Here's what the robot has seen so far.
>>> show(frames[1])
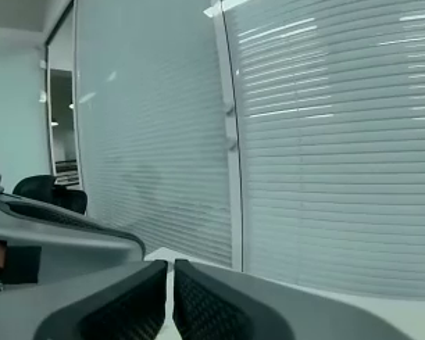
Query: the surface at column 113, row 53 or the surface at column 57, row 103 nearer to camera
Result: the surface at column 113, row 53
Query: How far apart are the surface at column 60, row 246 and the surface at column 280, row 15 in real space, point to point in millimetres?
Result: 641 mm
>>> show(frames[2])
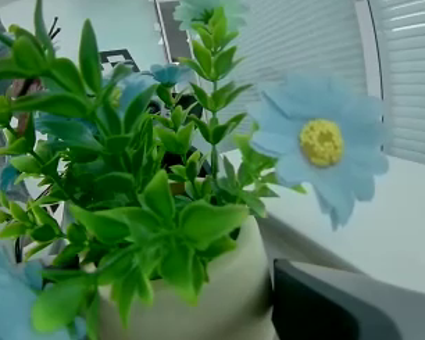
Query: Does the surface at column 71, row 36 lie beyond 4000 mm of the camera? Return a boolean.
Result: false
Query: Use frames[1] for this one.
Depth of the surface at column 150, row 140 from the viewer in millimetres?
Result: 795 mm
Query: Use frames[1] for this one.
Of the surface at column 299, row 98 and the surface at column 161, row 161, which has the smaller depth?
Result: the surface at column 299, row 98
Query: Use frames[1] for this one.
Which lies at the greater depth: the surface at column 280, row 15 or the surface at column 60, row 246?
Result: the surface at column 280, row 15
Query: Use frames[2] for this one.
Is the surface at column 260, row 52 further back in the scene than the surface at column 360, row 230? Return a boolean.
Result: true
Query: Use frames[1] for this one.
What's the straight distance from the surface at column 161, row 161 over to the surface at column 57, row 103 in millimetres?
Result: 1869 mm
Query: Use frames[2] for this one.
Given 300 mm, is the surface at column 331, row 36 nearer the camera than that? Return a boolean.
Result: false
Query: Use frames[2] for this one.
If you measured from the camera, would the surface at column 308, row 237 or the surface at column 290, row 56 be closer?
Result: the surface at column 308, row 237
